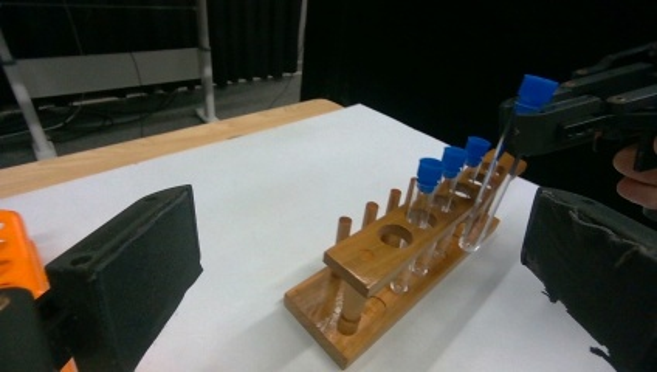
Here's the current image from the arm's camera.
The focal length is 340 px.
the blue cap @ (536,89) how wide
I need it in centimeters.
It measures about 1.6 cm.
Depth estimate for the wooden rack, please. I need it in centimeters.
Approximately 22.0 cm.
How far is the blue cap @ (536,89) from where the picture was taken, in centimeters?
I'd estimate 17.6 cm.
